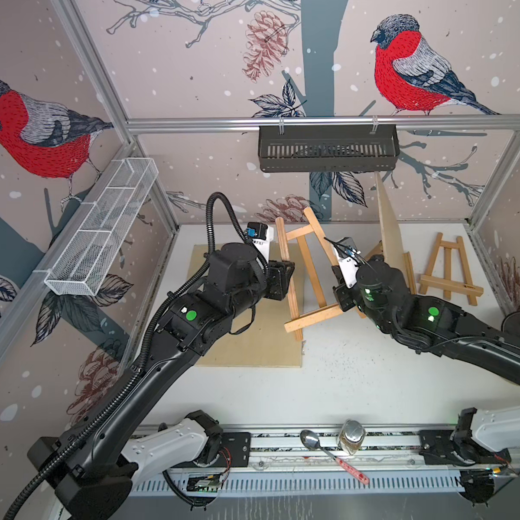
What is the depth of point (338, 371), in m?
0.869
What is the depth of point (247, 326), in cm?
56.2
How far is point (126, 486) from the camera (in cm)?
42.9
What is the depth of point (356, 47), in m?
0.826
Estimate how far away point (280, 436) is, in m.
0.779
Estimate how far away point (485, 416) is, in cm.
62.3
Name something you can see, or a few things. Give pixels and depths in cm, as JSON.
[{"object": "white wire mesh basket", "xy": [78, 271], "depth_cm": 70.6}, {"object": "horizontal aluminium rail", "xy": [375, 125], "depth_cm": 91.6}, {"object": "metal spoon red handle", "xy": [310, 440], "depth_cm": 75.2}, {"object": "small metal cup", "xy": [352, 436], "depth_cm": 67.0}, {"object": "black hanging basket", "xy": [287, 148], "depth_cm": 107.8}]
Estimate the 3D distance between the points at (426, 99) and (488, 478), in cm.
97.6
